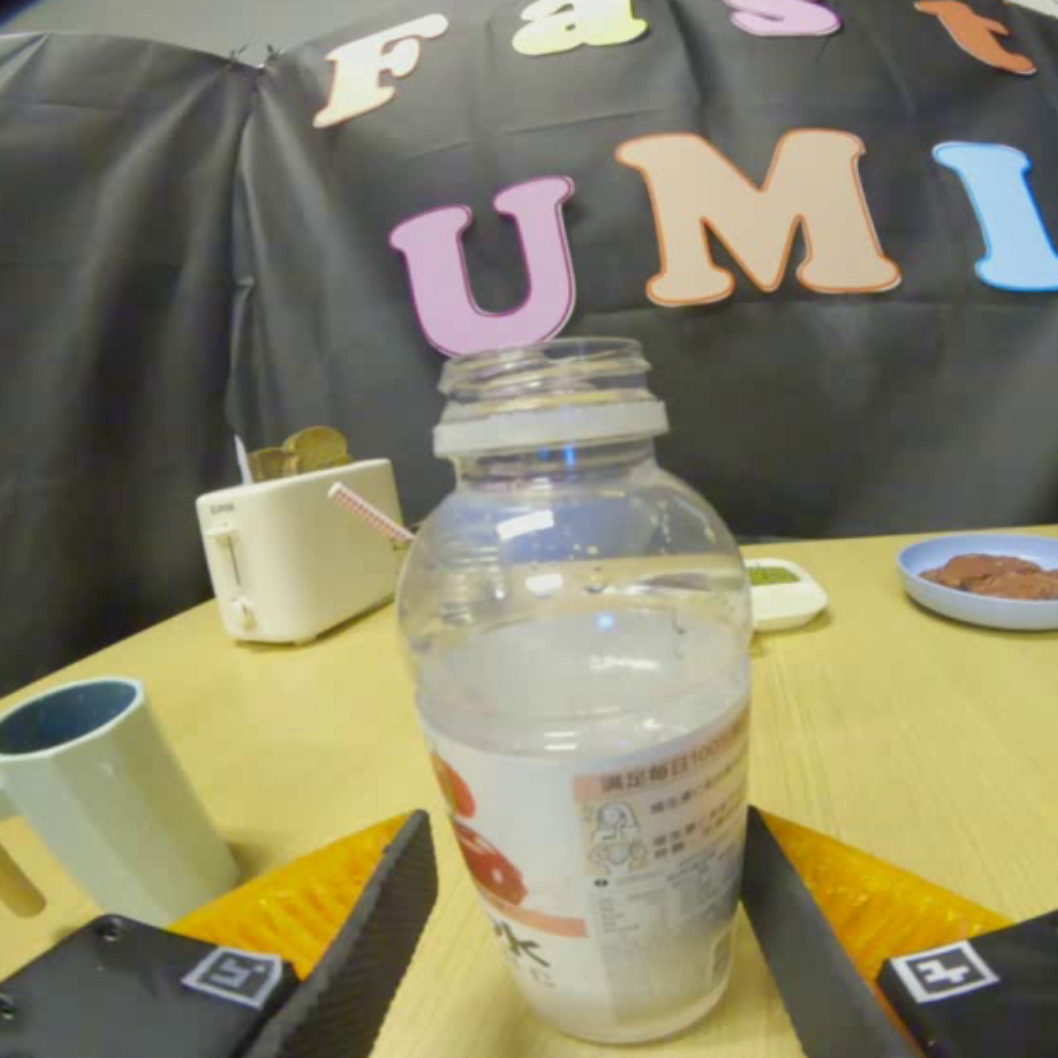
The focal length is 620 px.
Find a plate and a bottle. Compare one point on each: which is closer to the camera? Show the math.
Plate: pixel (1004, 612), depth ≈ 35.2 cm
Bottle: pixel (577, 580), depth ≈ 9.3 cm
Depths: 9.3 < 35.2
Answer: bottle
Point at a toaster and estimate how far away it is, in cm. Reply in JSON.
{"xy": [300, 565], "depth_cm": 49.4}
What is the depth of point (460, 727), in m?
0.096
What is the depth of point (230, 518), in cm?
46.7
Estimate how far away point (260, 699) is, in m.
0.390
